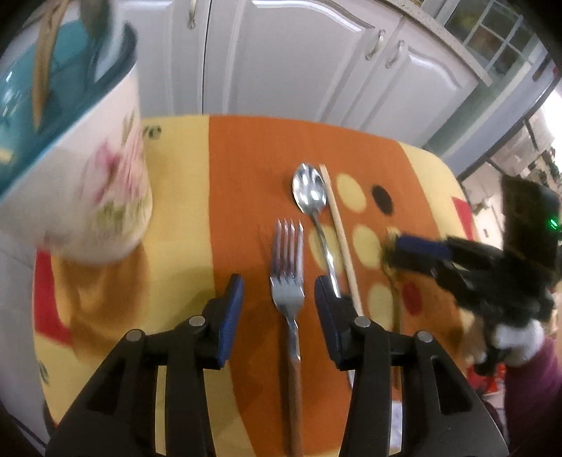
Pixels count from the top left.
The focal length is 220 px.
What's the depth to the surface at (343, 194)?
a: 42 cm
b: 29 cm
c: 20 cm
c: 20 cm
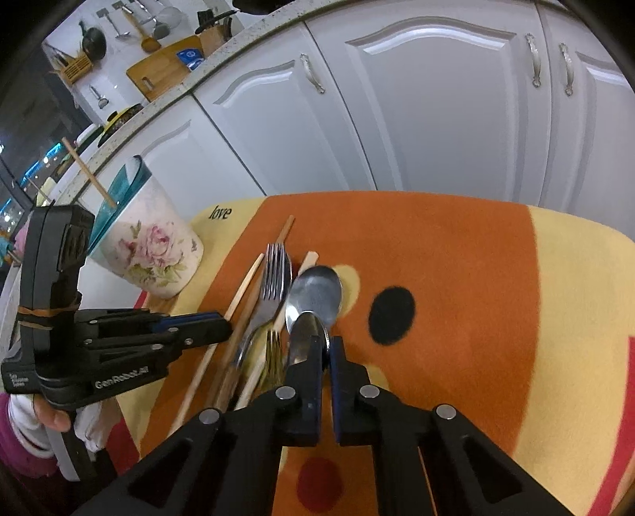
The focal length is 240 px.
What's the depth to the surface at (314, 313)?
a: 27 cm
b: 8 cm
c: 14 cm
d: 49 cm
c: 14 cm
